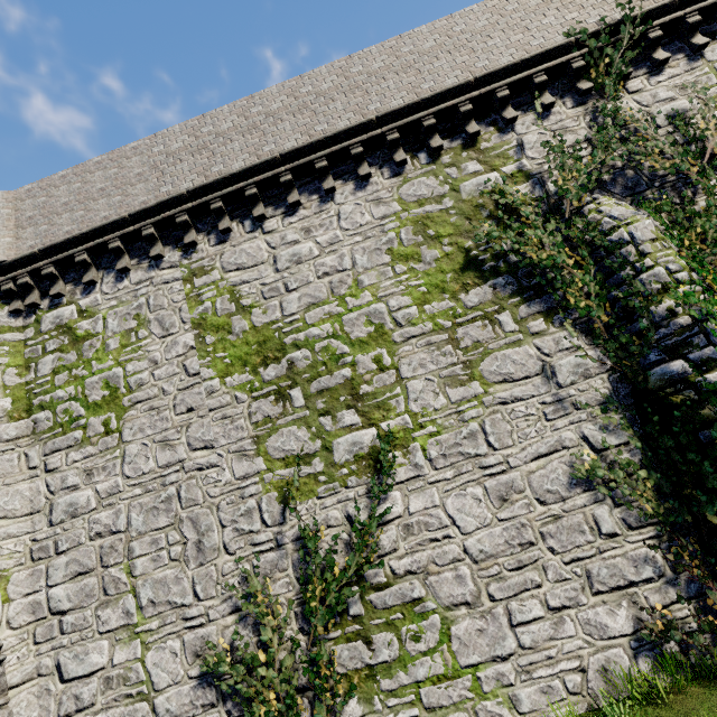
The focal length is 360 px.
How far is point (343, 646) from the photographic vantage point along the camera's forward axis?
22.2ft

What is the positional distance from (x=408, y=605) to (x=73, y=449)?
8.43 m

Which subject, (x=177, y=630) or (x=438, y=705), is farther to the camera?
(x=177, y=630)

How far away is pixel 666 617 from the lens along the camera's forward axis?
6211 millimetres

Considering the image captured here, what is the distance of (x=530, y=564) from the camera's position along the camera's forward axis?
6707 mm

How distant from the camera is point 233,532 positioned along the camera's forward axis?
7617mm

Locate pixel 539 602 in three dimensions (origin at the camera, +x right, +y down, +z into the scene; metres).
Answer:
(3.30, 4.44, 6.53)

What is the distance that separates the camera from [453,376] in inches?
308

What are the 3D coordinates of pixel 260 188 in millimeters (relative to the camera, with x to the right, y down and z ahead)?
(-2664, -4612, 9742)

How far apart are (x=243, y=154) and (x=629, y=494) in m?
11.9

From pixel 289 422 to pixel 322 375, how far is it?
1.28m

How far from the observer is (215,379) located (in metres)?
8.62

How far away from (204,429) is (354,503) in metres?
3.87

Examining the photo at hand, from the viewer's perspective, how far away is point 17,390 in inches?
365

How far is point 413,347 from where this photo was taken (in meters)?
8.13

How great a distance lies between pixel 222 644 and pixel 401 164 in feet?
38.0

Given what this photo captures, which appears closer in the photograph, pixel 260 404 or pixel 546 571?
pixel 546 571

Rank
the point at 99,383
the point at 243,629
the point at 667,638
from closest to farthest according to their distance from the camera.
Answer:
1. the point at 667,638
2. the point at 243,629
3. the point at 99,383

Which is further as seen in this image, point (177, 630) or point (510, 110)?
point (510, 110)

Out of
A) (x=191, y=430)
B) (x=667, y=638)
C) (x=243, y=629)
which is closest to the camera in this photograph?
(x=667, y=638)

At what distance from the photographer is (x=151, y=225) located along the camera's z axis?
9.68 meters

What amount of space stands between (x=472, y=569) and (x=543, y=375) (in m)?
4.12

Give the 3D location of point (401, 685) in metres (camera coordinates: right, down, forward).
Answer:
(0.78, 5.91, 6.49)
